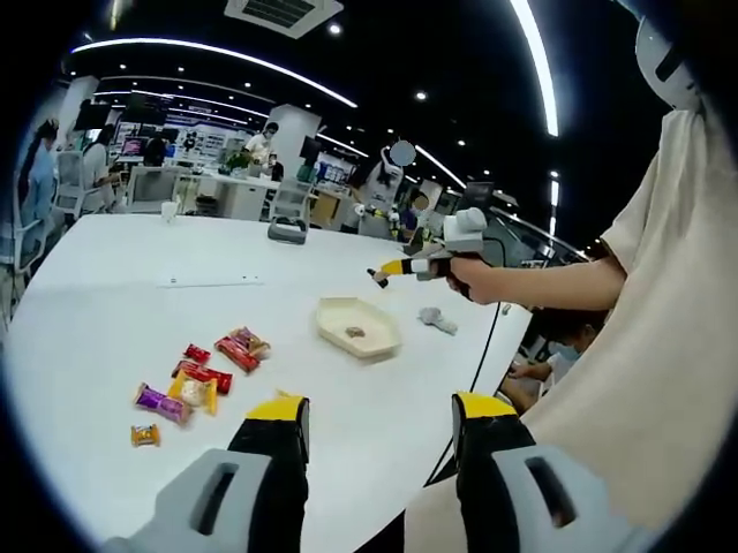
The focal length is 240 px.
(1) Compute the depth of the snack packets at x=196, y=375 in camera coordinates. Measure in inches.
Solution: about 10.0 inches
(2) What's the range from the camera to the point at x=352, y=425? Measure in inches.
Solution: about 12.4 inches
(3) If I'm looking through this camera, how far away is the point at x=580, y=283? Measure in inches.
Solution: about 10.5 inches
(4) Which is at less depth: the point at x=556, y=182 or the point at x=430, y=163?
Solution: the point at x=556, y=182
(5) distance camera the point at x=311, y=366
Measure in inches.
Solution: about 15.7 inches
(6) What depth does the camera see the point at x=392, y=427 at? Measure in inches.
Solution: about 13.2 inches
